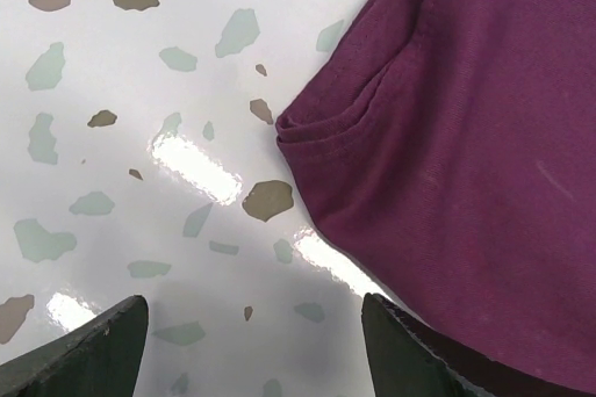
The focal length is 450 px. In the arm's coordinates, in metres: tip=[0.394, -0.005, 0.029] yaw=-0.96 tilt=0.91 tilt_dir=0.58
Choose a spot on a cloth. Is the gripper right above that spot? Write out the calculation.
Cloth: pixel (462, 146)
Where the gripper would land: (255, 299)
Error right in the picture ≈ 0.075 m
Error up in the picture ≈ 0.056 m
Picture right, in the arm's axes = (cos(yaw), sin(yaw)) = (cos(-0.96), sin(-0.96)) = (0.574, -0.819)
Picture up, in the arm's axes = (-sin(yaw), cos(yaw)) = (0.819, 0.574)
Move = error right * picture right + error up * picture up = 0.075 * (0.574, -0.819) + 0.056 * (0.819, 0.574) = (0.089, -0.029) m
New position = tip + move = (0.394, -0.005) + (0.089, -0.029) = (0.483, -0.034) m
Length of the move = sqrt(0.089^2 + (-0.029)^2) = 0.094 m
Lined up (within 0.02 m)? 0.094 >= 0.02, so no
